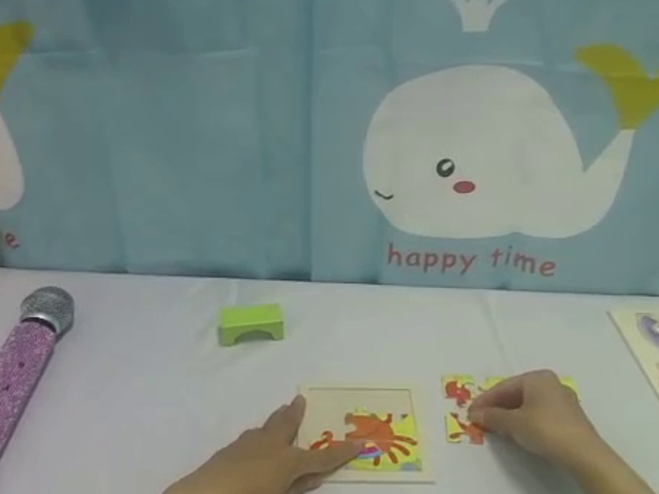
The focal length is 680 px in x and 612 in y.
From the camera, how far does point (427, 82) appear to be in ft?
2.000

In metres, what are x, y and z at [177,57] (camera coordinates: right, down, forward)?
(-0.136, -0.189, 0.594)

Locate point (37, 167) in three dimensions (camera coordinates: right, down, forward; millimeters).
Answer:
(-291, -88, 666)

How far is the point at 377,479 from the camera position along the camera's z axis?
21.73 inches

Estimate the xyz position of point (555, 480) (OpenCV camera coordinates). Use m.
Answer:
(0.175, 0.201, 0.548)

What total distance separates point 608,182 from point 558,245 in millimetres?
95

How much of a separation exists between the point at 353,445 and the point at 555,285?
1.071 feet

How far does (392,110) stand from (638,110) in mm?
223

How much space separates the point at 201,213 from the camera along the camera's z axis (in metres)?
0.708

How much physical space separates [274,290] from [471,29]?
357 mm

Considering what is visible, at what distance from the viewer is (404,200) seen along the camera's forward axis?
27.11 inches

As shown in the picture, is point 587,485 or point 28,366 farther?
point 28,366

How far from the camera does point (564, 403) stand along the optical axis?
54.2 cm

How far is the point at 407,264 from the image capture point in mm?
746

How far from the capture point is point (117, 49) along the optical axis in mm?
593

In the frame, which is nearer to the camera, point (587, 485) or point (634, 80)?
point (587, 485)

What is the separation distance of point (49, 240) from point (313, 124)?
0.327 meters

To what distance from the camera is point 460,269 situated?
750 mm

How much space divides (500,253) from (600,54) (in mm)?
251

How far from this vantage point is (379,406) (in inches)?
24.13
